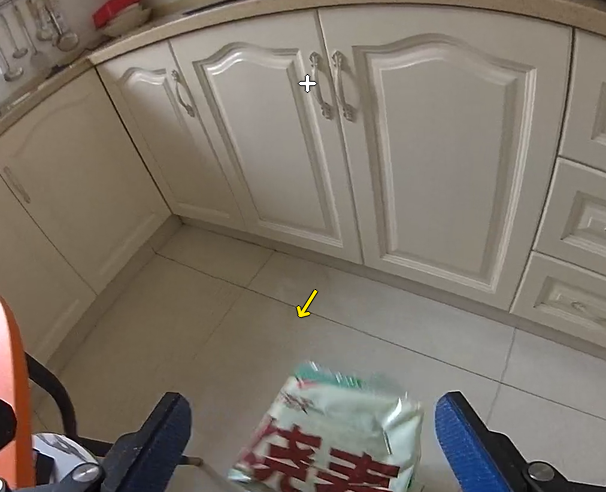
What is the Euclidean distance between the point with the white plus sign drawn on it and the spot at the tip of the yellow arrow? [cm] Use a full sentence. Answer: The spot at the tip of the yellow arrow lies at a distance from the point with the white plus sign drawn on it of about 60.8 centimeters.
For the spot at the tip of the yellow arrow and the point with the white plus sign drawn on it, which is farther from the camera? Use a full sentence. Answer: Comparing the spot at the tip of the yellow arrow with the point with the white plus sign drawn on it, the object at greater depth is the spot at the tip of the yellow arrow.
